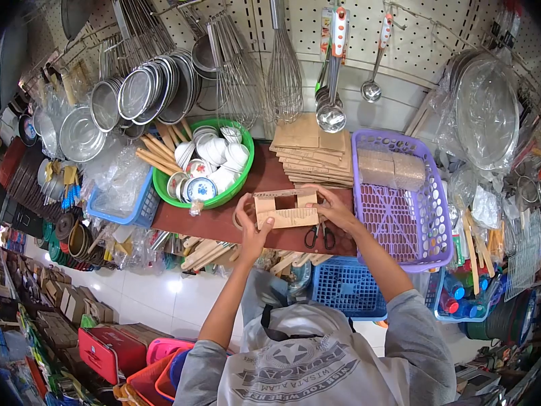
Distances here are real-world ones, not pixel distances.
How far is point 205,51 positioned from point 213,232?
0.557m

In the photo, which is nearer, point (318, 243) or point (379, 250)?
point (379, 250)

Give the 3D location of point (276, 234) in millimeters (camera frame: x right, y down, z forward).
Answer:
(18, 98, 637)

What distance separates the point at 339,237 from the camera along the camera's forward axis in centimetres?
61.6

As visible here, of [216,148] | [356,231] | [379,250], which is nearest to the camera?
[379,250]

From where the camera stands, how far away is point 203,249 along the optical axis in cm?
98.5

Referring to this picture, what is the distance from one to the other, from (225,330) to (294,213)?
29.9 cm

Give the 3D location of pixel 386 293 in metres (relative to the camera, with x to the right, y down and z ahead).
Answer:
(0.254, 0.198, 0.374)

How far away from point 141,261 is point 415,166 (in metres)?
1.399

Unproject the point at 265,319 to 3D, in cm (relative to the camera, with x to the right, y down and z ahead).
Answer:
(-1.3, 32.2, 51.0)

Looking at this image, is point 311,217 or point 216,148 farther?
point 216,148

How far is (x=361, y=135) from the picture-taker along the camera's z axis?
634mm

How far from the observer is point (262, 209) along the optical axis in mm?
438

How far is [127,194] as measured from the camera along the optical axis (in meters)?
0.634

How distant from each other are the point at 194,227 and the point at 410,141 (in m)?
0.844

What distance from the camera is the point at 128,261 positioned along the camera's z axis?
1.004m

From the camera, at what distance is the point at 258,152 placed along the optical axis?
0.778m

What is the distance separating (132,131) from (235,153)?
1.233 feet

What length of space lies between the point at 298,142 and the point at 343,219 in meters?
0.260

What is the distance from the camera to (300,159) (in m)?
0.577

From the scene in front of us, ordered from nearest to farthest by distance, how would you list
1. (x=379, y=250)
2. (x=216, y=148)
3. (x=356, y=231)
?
(x=379, y=250) < (x=356, y=231) < (x=216, y=148)

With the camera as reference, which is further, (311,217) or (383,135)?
(383,135)

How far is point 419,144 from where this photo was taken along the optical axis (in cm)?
58.9
